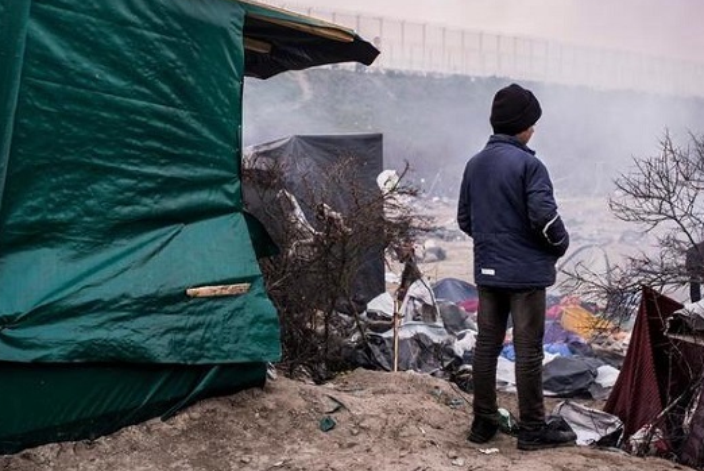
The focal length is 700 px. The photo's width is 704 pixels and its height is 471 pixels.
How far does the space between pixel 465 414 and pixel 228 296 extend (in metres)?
1.99

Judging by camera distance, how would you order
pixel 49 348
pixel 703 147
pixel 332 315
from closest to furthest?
pixel 49 348, pixel 332 315, pixel 703 147

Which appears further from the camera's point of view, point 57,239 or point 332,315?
point 332,315

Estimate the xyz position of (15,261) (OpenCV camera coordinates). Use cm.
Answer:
(-177, 13, 376)

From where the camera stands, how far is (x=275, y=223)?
7258 mm

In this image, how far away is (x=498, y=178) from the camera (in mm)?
4373

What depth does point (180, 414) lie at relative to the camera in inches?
169

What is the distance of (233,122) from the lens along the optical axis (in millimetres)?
4717

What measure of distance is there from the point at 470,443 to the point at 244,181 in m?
3.86

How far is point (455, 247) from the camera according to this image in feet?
73.1

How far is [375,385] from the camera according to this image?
5.60m

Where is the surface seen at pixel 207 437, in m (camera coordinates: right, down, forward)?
(-0.83, 1.16, 4.18)

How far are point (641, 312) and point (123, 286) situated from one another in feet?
11.6

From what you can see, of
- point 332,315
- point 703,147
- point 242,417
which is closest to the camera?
point 242,417

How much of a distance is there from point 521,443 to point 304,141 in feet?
25.4

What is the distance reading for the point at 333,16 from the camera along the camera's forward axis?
139ft

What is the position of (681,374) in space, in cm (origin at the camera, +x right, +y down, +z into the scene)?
(228, 95, 484)

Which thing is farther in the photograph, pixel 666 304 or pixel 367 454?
pixel 666 304

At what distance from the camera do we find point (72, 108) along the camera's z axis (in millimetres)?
3956

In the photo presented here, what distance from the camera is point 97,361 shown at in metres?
3.90

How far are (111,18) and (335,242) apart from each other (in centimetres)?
288

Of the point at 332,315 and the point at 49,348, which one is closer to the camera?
the point at 49,348

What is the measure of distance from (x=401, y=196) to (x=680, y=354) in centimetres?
345
